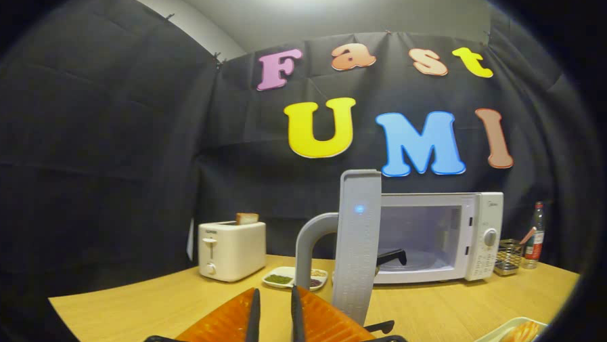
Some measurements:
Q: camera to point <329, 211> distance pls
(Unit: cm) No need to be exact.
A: 82
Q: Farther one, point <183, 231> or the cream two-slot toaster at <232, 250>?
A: point <183, 231>
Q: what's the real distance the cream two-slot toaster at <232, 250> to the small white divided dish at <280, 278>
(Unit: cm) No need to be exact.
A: 14
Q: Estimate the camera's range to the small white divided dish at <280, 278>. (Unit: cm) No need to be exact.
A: 47
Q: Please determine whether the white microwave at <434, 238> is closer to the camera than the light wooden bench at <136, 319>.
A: No.
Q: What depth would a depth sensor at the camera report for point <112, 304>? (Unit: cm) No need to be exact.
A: 22
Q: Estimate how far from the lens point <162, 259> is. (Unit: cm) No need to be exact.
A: 69
